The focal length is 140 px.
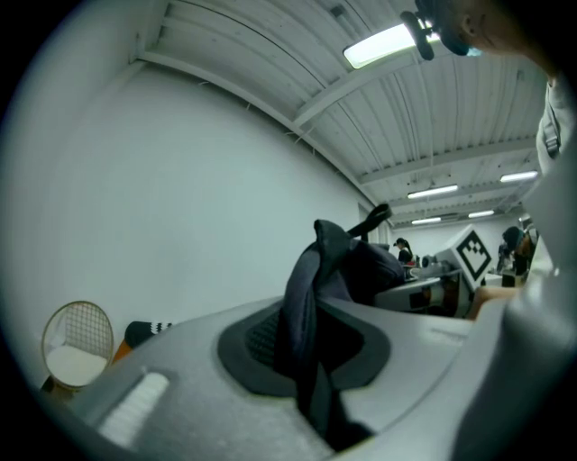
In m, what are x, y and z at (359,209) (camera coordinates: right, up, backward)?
(1.737, 0.510, -3.256)

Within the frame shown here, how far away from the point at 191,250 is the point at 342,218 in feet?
7.79

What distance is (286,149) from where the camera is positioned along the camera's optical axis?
1.67 metres

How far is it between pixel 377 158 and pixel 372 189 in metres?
1.17

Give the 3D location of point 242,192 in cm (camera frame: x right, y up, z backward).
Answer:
(-45.7, 34.5, -120.0)

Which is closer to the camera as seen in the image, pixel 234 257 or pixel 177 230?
pixel 177 230

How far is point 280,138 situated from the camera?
1.63 metres

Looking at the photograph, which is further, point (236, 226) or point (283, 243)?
point (283, 243)

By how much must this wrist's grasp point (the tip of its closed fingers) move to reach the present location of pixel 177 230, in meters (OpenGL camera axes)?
(-0.806, 0.041, -0.680)

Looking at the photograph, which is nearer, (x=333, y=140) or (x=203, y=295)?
(x=203, y=295)

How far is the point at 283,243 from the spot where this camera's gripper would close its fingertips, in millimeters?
1372

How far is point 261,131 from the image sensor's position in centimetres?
141.0

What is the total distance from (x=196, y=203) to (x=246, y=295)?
35.01 inches

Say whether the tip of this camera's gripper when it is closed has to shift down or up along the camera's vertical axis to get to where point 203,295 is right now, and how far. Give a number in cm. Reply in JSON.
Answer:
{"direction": "down", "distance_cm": 45.7}

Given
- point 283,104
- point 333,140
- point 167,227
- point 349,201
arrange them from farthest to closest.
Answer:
point 349,201, point 333,140, point 283,104, point 167,227

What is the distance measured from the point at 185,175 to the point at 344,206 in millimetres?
2605

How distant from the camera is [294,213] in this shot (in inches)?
64.67

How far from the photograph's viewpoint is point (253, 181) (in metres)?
1.30

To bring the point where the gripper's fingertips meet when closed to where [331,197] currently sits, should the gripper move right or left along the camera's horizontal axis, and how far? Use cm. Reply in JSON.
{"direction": "right", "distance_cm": 69.2}

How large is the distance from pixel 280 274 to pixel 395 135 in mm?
2723

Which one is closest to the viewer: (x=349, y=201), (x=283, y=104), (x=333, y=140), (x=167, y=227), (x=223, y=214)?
(x=167, y=227)

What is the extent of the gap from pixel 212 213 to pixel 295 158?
136.3cm

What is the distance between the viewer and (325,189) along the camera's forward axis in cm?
220.2

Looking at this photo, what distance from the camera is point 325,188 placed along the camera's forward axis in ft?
7.28

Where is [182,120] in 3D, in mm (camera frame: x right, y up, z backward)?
(-941, 947, -795)

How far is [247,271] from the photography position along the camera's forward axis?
1.16 metres

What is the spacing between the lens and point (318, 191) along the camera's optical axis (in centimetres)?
205.4
